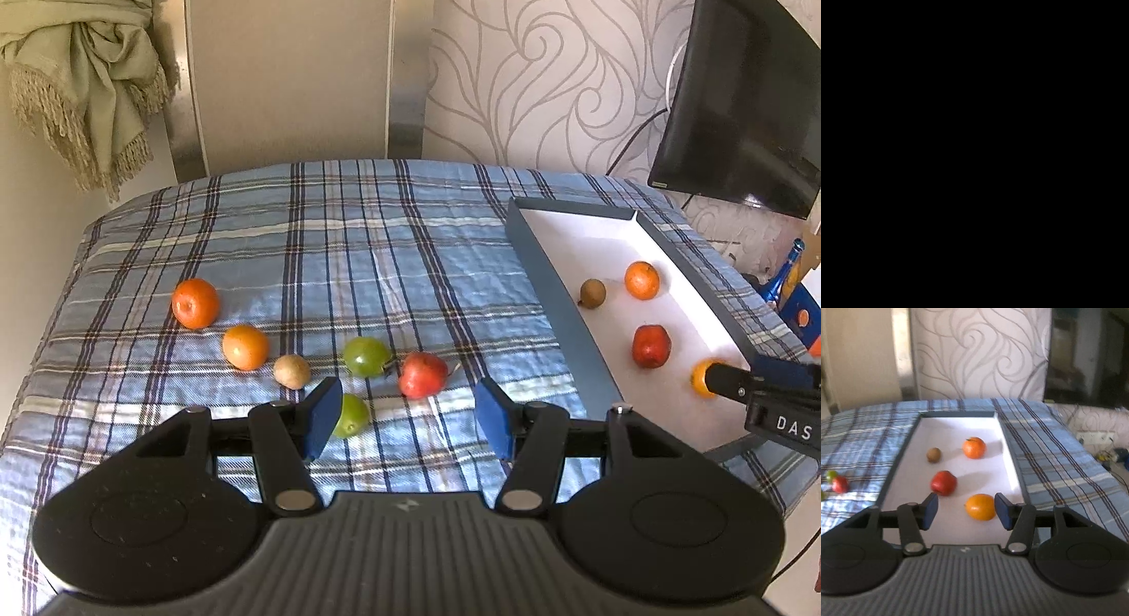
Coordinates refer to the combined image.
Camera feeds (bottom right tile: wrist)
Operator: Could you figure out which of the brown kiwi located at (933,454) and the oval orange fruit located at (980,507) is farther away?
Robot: The brown kiwi, I'd say.
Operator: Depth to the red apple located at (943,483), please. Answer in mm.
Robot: Approximately 217 millimetres.
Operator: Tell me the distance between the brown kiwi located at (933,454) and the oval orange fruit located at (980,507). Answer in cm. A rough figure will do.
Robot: Close to 13 centimetres.
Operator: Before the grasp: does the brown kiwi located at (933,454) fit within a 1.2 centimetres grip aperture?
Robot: Nope.
